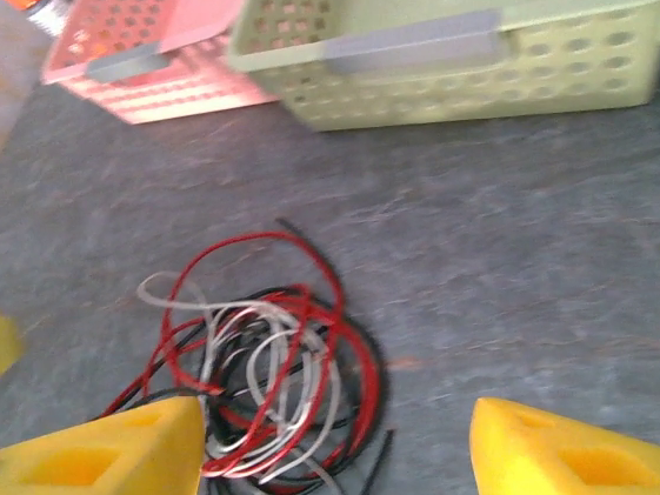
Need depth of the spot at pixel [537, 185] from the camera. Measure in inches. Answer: ~9.0 inches.
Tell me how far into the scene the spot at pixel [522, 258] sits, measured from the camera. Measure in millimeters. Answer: ~219 millimeters.
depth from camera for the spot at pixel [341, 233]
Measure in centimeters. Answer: ~27.5 centimeters.
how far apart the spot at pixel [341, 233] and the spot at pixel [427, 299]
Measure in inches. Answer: ~2.7 inches.
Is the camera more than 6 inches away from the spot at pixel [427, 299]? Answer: Yep.
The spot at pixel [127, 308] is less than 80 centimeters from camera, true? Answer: Yep.
